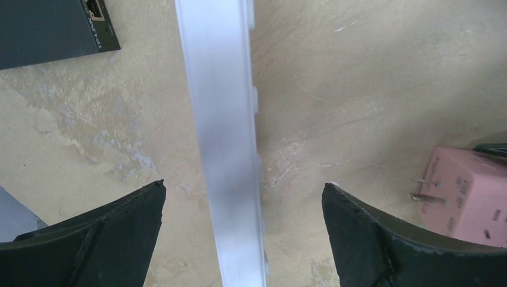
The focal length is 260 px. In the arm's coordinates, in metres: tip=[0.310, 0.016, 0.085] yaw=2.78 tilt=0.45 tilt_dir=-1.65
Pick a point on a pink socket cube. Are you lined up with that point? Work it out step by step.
Pink socket cube: at (465, 179)
Where the gripper would land: (258, 139)
Gap right in the image ≈ 0.135 m
Gap up in the image ≈ 0.001 m
Image right, in the arm's axes = (cos(yaw), sin(yaw)) = (cos(2.78), sin(2.78)) = (-0.935, 0.354)
Image up, in the arm's axes = (-sin(yaw), cos(yaw)) = (-0.354, -0.935)
Move = gap right × image right + gap up × image up = 0.135 × (-0.935, 0.354) + 0.001 × (-0.354, -0.935) = (-0.127, 0.047) m
New position = tip + move = (0.310, 0.016) + (-0.127, 0.047) = (0.183, 0.063) m
Distance to move = √((-0.127)² + 0.047²) = 0.135 m
Lined up (within 0.02 m)? 0.135 ≥ 0.02, so no
